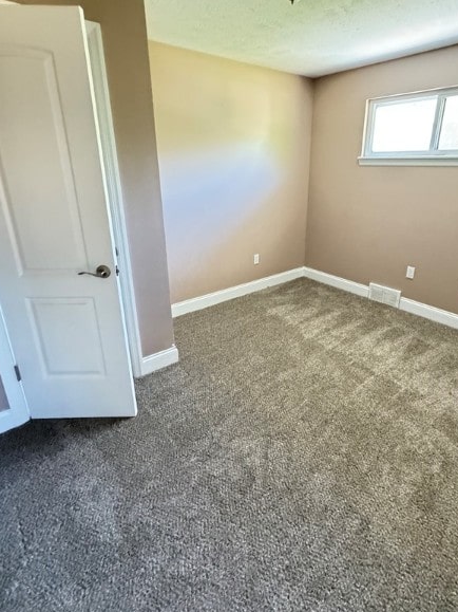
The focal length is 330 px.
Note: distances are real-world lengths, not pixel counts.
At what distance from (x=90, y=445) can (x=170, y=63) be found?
2.76 meters

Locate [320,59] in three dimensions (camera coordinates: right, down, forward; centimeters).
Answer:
(82, -222, 270)

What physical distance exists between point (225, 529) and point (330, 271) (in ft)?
9.71

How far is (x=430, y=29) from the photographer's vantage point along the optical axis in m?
1.99

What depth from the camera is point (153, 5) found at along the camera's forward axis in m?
1.82

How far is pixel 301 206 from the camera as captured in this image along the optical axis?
382 cm

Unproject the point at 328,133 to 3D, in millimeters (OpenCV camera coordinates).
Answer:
(1092, -1892, 3364)

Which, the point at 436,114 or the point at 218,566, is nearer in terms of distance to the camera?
the point at 218,566

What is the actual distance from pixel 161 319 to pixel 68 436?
2.81ft

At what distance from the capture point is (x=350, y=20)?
6.25ft

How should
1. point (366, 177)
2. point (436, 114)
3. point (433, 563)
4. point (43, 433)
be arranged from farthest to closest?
point (366, 177), point (436, 114), point (43, 433), point (433, 563)

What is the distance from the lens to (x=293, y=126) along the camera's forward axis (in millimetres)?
3377

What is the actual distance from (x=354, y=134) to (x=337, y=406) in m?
2.65

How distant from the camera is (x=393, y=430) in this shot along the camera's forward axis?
6.25 ft

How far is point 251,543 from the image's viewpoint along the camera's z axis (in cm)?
143

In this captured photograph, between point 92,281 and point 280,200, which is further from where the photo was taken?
point 280,200

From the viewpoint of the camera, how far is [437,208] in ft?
8.92

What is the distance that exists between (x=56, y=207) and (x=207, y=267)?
1877mm

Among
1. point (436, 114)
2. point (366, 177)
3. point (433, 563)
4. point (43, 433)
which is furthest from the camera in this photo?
point (366, 177)

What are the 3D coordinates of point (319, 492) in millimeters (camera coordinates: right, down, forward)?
(423, 838, 1609)

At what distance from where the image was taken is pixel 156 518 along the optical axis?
5.09 feet

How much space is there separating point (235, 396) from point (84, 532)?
100 centimetres

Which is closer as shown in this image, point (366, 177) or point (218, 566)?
point (218, 566)
